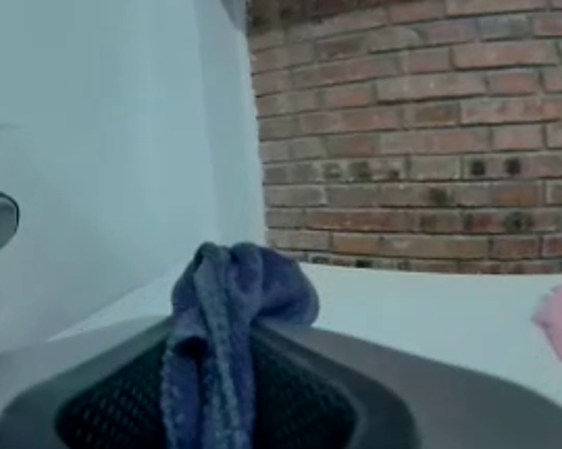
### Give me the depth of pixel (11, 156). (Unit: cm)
36.1 centimetres or so.

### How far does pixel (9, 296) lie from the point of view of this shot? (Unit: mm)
It's about 379 millimetres away.

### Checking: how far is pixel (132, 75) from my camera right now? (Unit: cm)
The camera is 57.6 centimetres from pixel (132, 75).

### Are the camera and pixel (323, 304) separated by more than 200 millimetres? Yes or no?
yes

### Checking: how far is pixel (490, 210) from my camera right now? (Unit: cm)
The camera is 66.7 centimetres from pixel (490, 210).

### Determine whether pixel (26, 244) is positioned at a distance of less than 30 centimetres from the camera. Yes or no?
no

